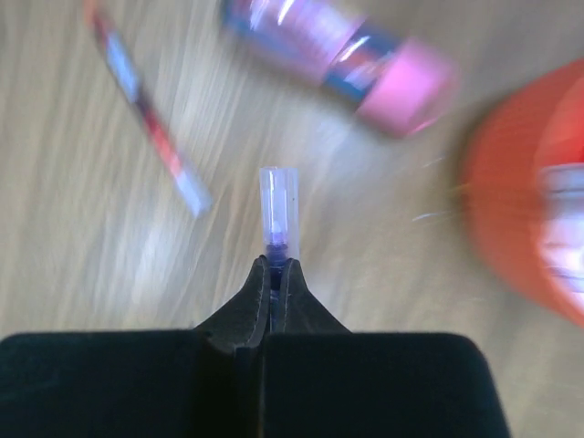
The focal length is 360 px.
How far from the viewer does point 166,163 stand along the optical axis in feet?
0.74

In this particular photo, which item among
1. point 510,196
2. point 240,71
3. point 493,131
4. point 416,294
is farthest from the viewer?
point 416,294

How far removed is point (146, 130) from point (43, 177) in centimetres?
7.4

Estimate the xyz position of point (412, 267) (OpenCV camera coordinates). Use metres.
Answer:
(0.080, 0.032, 0.241)

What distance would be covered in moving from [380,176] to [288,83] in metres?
0.08

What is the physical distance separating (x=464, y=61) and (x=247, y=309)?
218 mm

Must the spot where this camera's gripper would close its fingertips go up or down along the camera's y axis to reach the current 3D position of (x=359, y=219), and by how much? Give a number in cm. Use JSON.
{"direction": "up", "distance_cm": 2.1}

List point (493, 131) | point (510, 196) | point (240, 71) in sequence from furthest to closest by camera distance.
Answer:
1. point (240, 71)
2. point (493, 131)
3. point (510, 196)

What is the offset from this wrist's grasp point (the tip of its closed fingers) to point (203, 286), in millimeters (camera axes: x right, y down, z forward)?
(-54, 24, 90)

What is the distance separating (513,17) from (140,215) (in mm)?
269

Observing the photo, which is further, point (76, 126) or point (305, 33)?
point (76, 126)

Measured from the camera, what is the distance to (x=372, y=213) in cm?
23.6

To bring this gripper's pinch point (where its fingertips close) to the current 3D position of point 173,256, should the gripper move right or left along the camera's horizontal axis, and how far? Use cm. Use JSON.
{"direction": "left", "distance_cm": 7.3}

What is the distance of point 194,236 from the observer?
0.23 m

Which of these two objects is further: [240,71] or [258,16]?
[240,71]

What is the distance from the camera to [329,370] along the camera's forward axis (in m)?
0.03

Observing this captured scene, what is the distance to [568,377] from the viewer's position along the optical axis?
0.834 feet

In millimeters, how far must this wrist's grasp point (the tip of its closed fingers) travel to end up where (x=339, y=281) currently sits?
101

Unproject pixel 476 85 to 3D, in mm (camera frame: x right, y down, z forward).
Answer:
(117, -87, 228)

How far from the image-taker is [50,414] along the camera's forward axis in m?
0.03

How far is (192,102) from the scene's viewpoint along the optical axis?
0.736 feet

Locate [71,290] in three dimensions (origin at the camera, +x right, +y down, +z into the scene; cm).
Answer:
(-14.9, 4.7, 23.7)

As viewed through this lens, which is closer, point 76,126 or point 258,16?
point 258,16

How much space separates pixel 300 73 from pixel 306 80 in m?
0.02

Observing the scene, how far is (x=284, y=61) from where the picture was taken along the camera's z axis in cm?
20.0

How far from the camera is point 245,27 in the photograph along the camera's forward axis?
188 millimetres

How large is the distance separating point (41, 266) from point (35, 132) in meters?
0.09
